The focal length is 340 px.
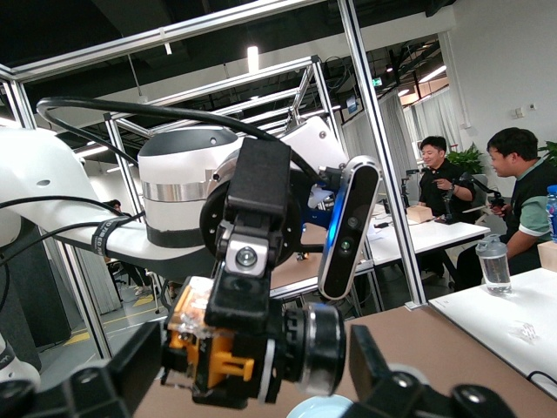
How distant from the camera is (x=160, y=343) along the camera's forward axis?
0.464 feet

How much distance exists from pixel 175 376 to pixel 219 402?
0.02m

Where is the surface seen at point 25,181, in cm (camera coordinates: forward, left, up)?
(39.5, 30.2, 3.4)

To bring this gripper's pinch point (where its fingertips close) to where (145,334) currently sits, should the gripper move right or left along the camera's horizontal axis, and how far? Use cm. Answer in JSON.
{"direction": "left", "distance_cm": 4.3}

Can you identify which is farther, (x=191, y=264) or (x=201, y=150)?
(x=191, y=264)

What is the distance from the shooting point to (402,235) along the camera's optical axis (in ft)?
4.11

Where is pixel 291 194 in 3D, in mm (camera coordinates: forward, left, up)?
(216, -7, 10)

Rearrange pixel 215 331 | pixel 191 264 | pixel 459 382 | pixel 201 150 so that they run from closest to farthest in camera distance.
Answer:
pixel 215 331
pixel 201 150
pixel 191 264
pixel 459 382

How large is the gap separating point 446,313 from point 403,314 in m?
0.15

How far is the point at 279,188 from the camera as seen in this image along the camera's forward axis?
0.17m

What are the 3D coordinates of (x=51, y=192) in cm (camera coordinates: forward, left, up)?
(40.5, 27.8, 2.1)

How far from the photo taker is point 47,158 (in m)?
0.42

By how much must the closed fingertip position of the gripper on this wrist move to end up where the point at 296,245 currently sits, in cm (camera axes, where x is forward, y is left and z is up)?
(7.0, -2.2, 3.6)

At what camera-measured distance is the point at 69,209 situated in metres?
0.41

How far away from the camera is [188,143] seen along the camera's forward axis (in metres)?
0.28

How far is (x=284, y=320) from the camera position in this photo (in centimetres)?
14.7

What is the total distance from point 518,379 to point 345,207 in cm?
85.3

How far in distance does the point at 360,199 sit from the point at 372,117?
3.416 ft

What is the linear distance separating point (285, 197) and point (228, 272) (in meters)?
0.05

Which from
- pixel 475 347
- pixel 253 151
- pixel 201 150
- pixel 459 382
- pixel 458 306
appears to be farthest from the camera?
pixel 458 306

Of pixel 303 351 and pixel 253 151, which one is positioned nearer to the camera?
pixel 303 351

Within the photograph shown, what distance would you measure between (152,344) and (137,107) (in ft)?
0.53

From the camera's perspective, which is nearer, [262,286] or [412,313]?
[262,286]

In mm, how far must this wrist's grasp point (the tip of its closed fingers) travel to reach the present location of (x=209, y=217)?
96

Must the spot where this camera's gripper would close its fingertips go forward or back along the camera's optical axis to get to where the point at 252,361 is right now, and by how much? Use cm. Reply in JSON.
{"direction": "back", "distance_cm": 3.1}

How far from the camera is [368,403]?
94mm

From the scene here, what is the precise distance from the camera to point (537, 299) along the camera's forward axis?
1.09 meters
